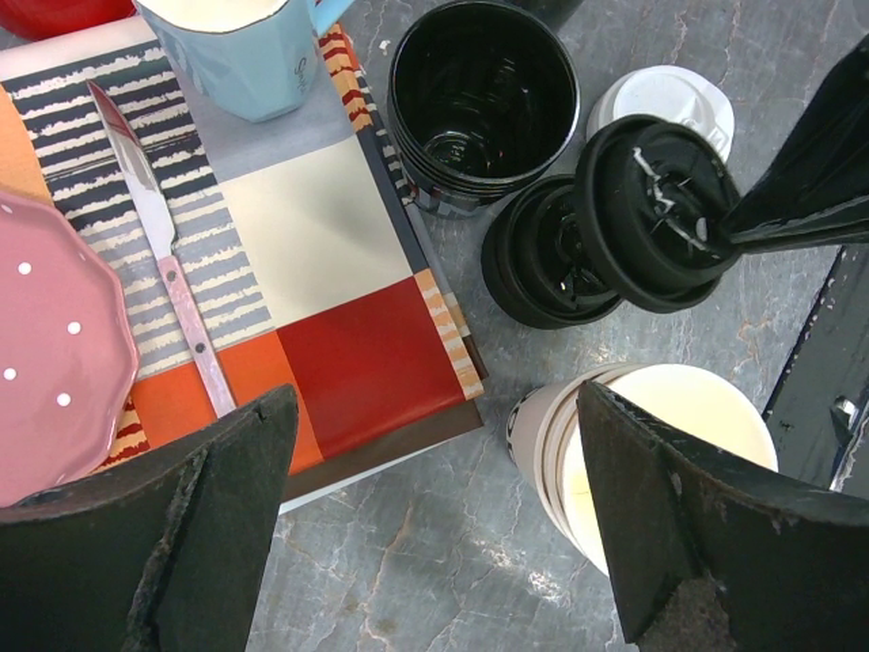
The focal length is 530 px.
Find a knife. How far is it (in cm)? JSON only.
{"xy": [164, 243], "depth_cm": 32.0}
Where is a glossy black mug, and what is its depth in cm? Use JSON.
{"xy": [482, 97], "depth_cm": 29.9}
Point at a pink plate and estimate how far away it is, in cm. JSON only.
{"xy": [54, 353], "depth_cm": 30.2}
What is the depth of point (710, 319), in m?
0.367
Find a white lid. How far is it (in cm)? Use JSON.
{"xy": [678, 98], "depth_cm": 34.1}
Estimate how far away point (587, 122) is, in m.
0.364
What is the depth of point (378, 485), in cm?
32.9
